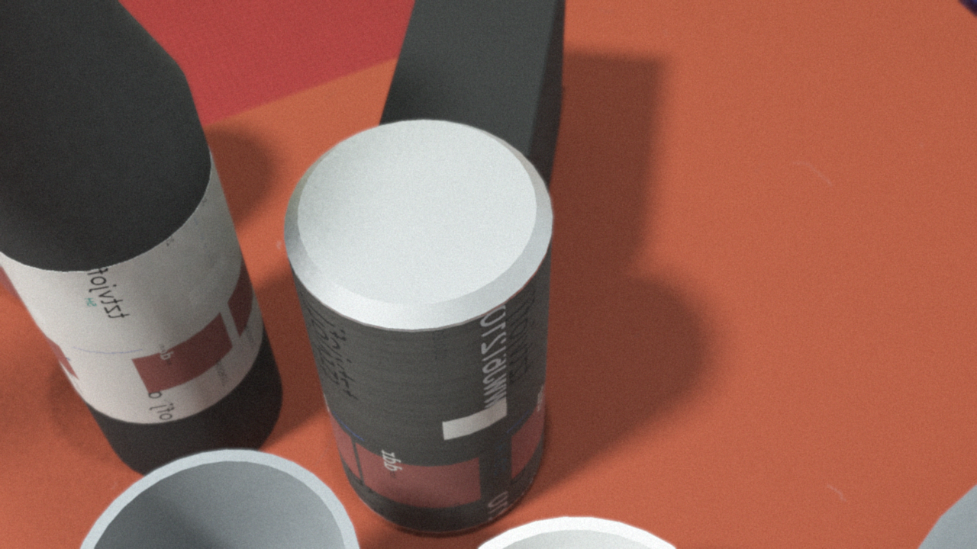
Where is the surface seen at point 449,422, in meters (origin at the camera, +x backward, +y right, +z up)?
(-0.300, -0.010, -0.039)

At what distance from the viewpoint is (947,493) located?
14.35 inches

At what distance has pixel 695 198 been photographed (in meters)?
0.44

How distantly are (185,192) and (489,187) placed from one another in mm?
75

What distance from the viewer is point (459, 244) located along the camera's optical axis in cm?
27.3

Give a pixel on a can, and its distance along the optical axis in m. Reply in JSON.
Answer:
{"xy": [427, 316], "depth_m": 0.263}

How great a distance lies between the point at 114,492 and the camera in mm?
370

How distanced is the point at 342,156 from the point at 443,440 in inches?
3.15

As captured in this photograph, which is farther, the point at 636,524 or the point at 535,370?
the point at 636,524

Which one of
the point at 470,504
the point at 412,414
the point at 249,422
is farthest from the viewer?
the point at 249,422

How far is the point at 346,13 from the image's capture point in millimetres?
1895

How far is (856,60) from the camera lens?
481mm

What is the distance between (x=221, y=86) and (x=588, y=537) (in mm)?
1630

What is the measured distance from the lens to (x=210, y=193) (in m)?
0.30

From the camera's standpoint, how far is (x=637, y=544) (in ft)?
0.88

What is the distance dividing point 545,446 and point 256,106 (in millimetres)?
1479

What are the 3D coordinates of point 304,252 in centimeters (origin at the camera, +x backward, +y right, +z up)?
(-27.3, -4.4, 0.5)

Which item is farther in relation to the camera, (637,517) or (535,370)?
(637,517)
